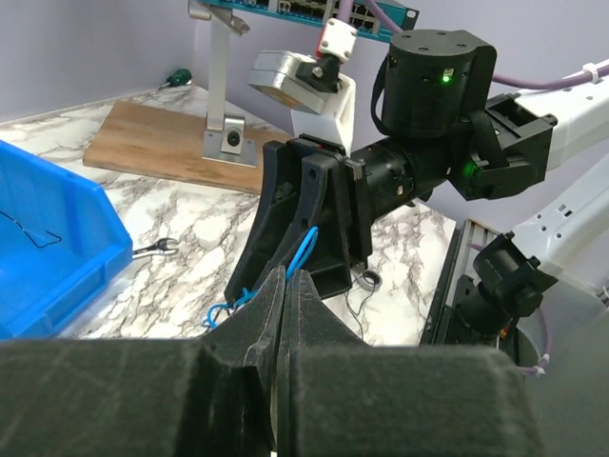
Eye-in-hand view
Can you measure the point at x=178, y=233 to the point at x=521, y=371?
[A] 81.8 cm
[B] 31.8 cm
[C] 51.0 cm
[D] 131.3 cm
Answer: [C]
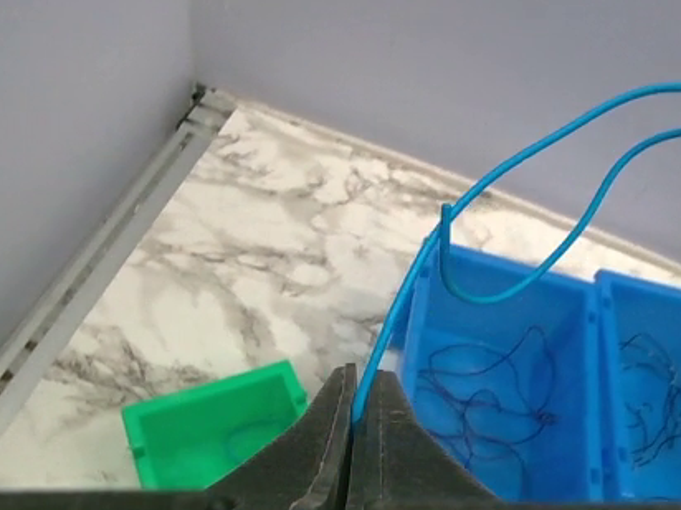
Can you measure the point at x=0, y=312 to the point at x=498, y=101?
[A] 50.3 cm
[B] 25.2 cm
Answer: [A]
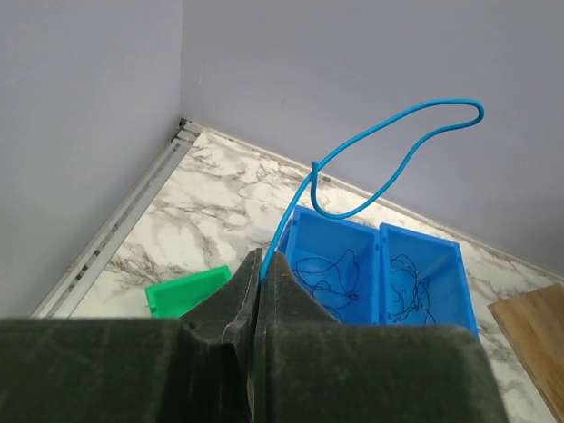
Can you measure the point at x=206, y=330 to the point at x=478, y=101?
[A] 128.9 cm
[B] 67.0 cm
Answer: [B]
